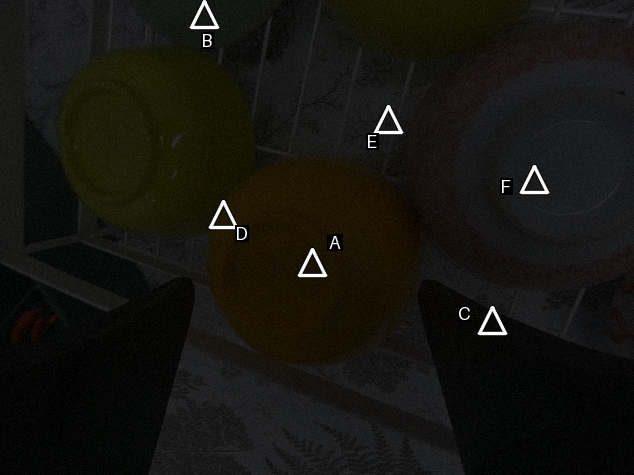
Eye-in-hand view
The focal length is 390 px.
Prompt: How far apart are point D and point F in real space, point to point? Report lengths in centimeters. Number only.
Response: 13

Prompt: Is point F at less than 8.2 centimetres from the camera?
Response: no

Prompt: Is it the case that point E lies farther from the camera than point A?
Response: yes

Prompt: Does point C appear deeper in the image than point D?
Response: no

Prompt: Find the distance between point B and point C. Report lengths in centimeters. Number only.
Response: 18

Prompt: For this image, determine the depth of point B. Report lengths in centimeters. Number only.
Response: 19

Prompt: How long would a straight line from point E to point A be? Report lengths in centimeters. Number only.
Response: 12

